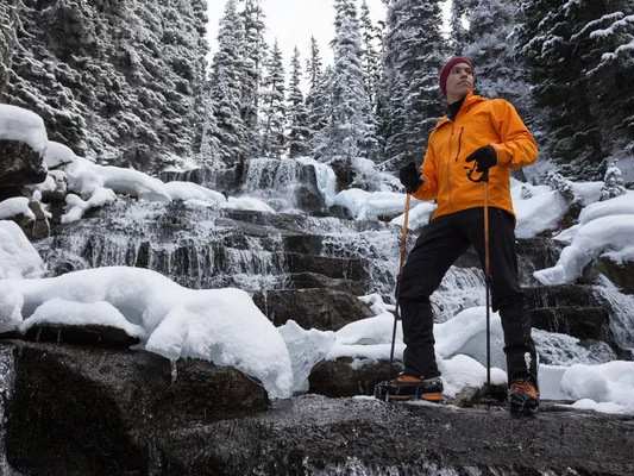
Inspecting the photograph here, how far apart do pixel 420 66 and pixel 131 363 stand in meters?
27.2

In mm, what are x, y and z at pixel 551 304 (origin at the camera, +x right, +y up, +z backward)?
(4147, -1168, -8732)

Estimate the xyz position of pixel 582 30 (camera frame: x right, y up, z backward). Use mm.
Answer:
(7912, 6197, -14730)

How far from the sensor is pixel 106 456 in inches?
104

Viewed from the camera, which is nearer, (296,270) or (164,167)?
(296,270)

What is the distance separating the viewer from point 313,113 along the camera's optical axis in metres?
44.1

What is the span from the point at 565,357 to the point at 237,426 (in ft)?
18.5

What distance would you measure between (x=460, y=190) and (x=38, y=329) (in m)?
2.93

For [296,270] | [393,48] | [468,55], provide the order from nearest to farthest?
[296,270] → [468,55] → [393,48]

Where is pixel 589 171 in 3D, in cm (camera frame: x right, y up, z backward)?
(937, 228, -1700)

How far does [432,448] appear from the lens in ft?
7.66

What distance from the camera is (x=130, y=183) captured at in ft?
48.1

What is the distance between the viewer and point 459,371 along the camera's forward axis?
4.26m

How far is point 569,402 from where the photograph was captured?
13.5 ft

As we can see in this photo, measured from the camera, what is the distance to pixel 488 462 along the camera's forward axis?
2.21 m

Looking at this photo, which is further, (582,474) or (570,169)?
(570,169)

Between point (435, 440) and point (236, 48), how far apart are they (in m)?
42.0

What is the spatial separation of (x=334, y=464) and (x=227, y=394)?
40.4 inches

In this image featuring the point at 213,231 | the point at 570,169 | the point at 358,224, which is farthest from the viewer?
the point at 570,169

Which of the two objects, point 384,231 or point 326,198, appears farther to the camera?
point 326,198

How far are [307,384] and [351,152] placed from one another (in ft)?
89.4

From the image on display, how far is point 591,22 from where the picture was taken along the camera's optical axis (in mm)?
14348

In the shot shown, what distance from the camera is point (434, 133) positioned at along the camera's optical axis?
383 cm
